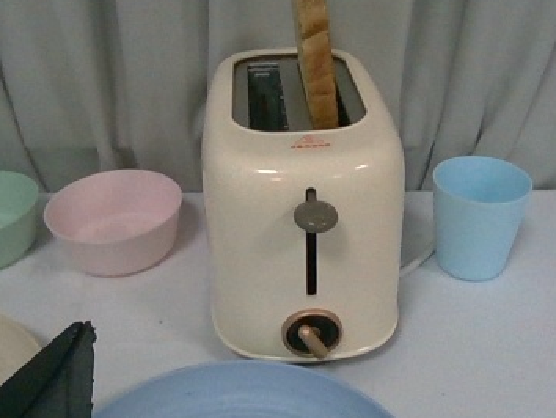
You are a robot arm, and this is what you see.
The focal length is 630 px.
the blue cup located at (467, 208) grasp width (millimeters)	65
